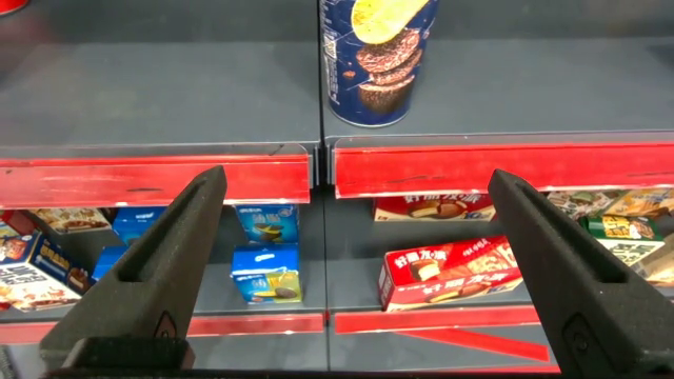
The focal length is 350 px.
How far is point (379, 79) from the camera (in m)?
0.234
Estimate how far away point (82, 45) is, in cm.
32.5
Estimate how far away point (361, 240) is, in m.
0.617
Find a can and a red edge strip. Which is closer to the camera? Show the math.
Can: at (375, 30), depth ≈ 20.8 cm
Red edge strip: at (308, 322), depth ≈ 55.0 cm
Comparison: 20.8 < 55.0
Answer: can
